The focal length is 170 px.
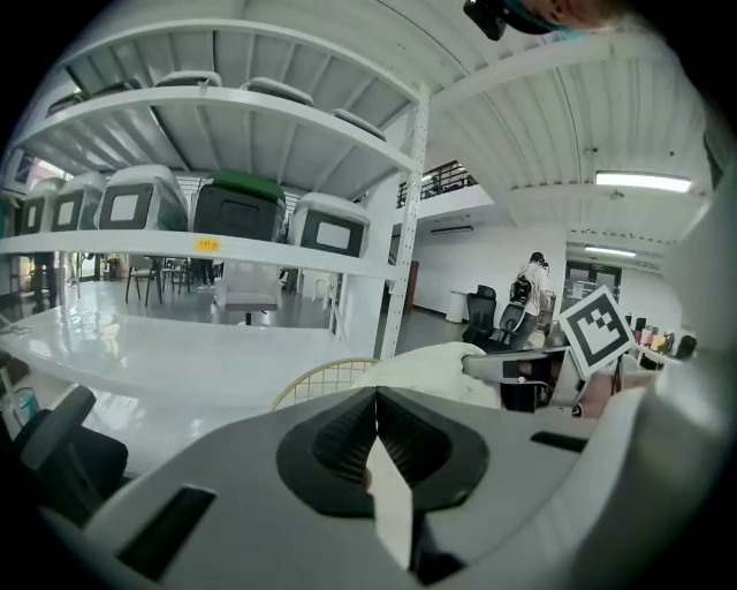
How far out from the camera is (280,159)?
0.58 meters

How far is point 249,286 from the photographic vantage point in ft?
4.00

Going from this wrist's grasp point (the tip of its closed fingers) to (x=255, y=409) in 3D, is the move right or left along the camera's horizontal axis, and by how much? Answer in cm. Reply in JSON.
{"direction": "left", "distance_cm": 35.9}

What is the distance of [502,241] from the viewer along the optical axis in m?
3.47

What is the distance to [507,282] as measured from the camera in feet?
11.15

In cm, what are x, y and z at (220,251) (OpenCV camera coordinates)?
(-34.3, -11.5, 31.0)

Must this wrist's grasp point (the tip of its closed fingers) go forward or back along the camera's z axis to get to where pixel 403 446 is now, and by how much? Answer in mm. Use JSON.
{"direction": "back", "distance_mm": 35}

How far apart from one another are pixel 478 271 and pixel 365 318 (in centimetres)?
402.1

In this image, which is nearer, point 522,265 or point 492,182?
point 492,182

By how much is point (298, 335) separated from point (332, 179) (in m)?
0.86

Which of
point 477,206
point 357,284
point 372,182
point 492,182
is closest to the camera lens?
point 372,182

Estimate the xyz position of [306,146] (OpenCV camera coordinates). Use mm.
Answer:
(-252, -594, 510)

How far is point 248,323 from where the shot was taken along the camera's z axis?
1391 mm

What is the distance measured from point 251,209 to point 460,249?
4.99 metres

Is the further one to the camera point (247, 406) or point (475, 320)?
point (475, 320)

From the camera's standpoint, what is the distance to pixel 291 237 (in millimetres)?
564

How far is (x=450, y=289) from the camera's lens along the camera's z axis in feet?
15.19

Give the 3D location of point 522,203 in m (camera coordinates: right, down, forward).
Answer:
(2.763, -1.853, 2.398)

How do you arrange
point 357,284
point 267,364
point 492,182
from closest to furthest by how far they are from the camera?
point 267,364 → point 357,284 → point 492,182

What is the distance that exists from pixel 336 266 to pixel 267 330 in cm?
73.0

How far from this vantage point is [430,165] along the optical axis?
12.782 ft

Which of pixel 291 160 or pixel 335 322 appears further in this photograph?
pixel 335 322

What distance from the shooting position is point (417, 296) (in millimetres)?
5661

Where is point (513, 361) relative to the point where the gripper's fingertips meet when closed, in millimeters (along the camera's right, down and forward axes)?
(141, 9, 42)

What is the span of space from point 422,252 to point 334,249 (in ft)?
17.64

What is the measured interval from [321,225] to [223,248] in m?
0.34

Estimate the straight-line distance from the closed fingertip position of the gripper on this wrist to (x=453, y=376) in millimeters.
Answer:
122
